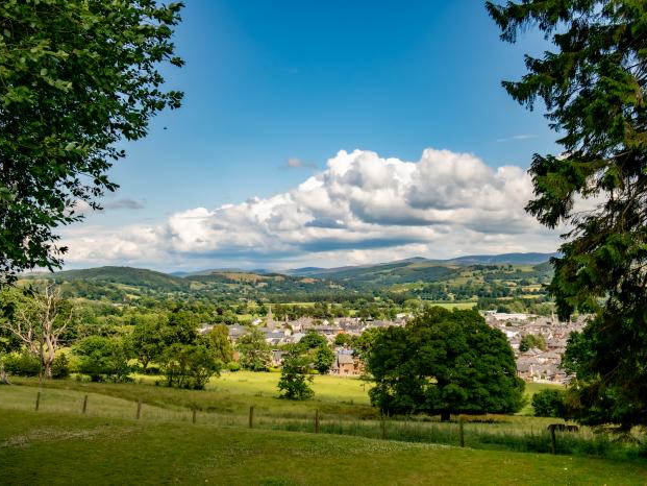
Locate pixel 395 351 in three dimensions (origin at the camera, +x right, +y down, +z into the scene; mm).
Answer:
(6156, 9300, 40906)

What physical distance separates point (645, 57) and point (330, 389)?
224ft

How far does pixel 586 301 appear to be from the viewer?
461 inches

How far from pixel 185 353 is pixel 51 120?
186 ft

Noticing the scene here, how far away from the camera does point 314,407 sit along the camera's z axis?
50.7m

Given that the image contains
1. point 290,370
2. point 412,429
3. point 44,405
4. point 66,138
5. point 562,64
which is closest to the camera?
point 66,138

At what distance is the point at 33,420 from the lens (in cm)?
2293

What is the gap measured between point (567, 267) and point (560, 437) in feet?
42.7

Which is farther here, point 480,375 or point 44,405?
point 480,375

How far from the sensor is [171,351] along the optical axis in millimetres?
62466

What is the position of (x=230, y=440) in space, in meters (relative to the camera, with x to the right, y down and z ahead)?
(-3.66, 7.81, 19.14)

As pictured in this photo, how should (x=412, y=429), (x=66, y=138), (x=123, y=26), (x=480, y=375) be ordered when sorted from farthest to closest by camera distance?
(x=480, y=375) > (x=412, y=429) > (x=123, y=26) > (x=66, y=138)

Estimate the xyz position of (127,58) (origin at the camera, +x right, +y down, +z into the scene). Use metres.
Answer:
(-4.12, -3.88, 10.27)

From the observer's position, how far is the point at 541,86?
13.9m

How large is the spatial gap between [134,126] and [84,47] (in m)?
2.89

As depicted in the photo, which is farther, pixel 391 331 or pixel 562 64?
pixel 391 331

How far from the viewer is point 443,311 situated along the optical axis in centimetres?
4436

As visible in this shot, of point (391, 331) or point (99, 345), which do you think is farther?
point (99, 345)

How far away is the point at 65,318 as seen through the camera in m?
57.2

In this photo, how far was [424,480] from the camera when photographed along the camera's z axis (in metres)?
13.7

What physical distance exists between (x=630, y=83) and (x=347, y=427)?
828 inches

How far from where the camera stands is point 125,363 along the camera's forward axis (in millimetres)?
64305

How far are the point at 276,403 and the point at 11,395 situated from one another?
24.9 m
